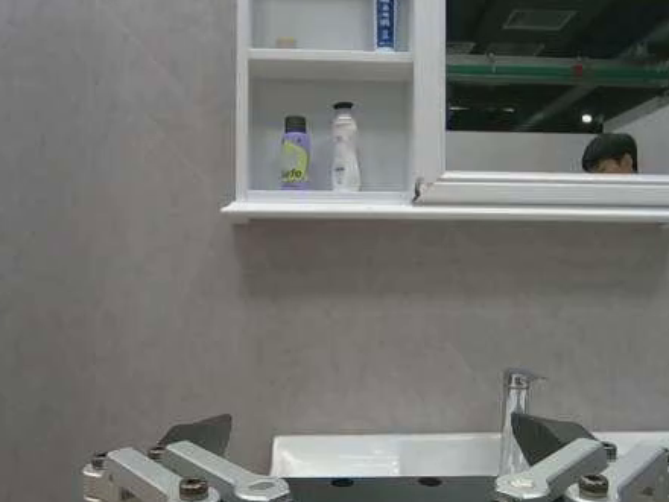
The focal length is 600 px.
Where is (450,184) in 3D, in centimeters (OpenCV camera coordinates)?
(18.0, -10.1, 92.9)

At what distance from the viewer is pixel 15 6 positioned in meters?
1.043

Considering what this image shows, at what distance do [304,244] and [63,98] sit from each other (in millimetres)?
483

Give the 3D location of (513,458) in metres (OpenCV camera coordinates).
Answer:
(0.287, 0.334, 0.932)

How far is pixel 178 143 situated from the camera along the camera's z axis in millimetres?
1036

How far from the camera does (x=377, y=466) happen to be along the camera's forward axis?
3.179 ft

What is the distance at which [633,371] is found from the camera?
1.043m

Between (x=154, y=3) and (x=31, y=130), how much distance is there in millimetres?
302

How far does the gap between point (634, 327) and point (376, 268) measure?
47.7 cm

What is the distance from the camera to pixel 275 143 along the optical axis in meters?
1.039

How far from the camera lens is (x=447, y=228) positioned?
1043 mm

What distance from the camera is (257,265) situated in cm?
102.7

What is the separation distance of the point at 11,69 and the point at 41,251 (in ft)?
1.039

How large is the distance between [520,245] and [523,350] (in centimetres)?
18.5

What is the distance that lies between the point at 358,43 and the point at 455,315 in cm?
50.3

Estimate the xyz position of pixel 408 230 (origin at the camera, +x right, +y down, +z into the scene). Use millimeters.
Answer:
(128, -35, 1040)

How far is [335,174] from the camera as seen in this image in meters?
0.970

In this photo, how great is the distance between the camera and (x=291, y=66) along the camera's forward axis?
983mm
